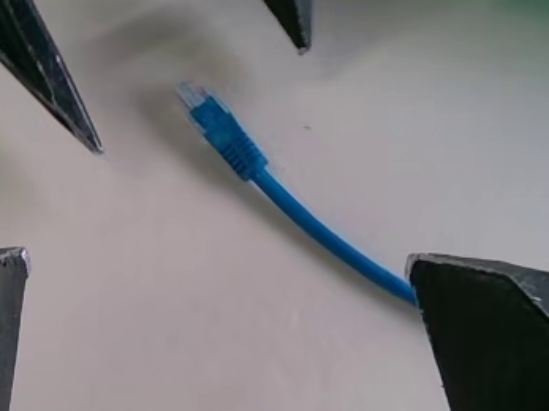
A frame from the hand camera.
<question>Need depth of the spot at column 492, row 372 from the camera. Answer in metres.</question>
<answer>It's 0.083 metres away.</answer>
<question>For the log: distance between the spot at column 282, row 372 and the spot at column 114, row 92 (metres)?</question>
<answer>They're about 0.107 metres apart.</answer>
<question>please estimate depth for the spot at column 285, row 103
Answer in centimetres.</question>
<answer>It's 20.9 centimetres away.</answer>
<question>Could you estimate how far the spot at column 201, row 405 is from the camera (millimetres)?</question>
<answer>About 161 millimetres from the camera.</answer>
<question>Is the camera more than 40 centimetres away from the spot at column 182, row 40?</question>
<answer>No</answer>
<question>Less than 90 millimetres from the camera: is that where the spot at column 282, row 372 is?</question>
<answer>No</answer>
